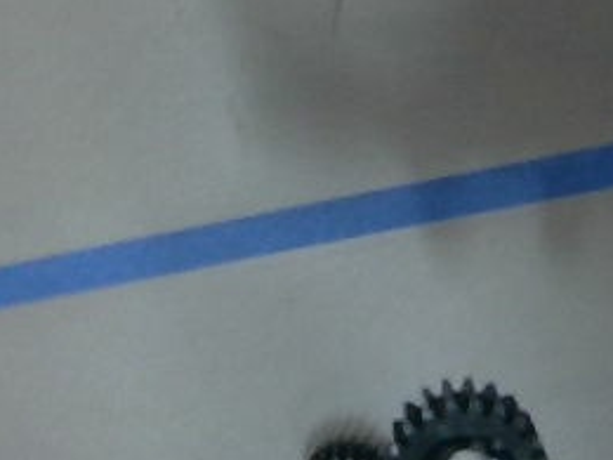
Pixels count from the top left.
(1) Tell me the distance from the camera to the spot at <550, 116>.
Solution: 0.240 meters
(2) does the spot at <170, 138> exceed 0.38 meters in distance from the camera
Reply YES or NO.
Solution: NO
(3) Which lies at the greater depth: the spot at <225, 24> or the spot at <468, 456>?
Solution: the spot at <225, 24>
